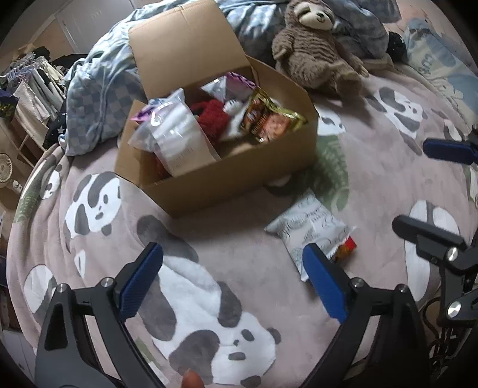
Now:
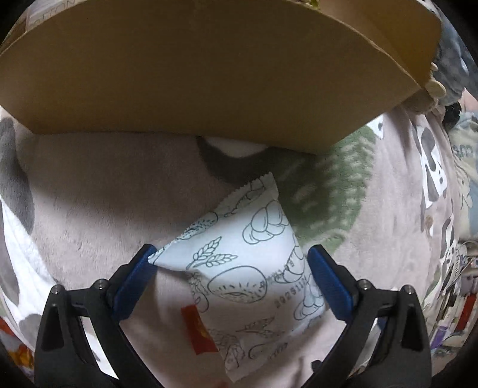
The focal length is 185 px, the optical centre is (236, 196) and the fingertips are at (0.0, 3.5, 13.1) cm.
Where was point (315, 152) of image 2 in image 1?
[309, 164]
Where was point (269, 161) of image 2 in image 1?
[296, 178]
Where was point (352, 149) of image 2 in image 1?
[326, 151]
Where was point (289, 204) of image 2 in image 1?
[314, 190]
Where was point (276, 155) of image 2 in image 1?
[297, 175]
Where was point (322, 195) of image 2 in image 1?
[325, 179]
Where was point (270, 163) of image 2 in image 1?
[297, 179]
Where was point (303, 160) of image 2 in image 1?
[308, 170]
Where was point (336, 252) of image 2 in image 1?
[349, 197]
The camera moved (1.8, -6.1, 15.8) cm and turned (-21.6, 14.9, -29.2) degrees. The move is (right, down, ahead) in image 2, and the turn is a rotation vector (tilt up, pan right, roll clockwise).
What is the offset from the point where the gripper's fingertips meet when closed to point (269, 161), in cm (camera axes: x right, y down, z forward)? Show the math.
Same point in image 1: (296, 178)
Lens distortion: too large to triangulate
Depth: about 11.7 cm
Right of the camera = (x - centre x) * depth / focal length = (269 - 236) * 11.7 / 185 = 2.1 cm
Down from the camera = (y - centre y) * depth / focal length = (161 - 196) * 11.7 / 185 = -2.2 cm
Offset = (right, down, depth) - fingertips = (2.1, -2.2, 11.7) - (0.0, 3.5, 13.1) = (2.1, -5.7, -1.4) cm
Is that point where the fingertips would close? no
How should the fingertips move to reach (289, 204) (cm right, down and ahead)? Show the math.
Same point in image 1: (314, 190)
Lens distortion: too large to triangulate
Depth: about 11.6 cm
Right of the camera: about 3.5 cm
Down from the camera: about 0.5 cm
Offset = (right, down, depth) - fingertips = (3.5, 0.5, 11.6) - (0.0, 3.5, 13.1) = (3.5, -3.0, -1.5) cm
Is that point where the fingertips would close? no
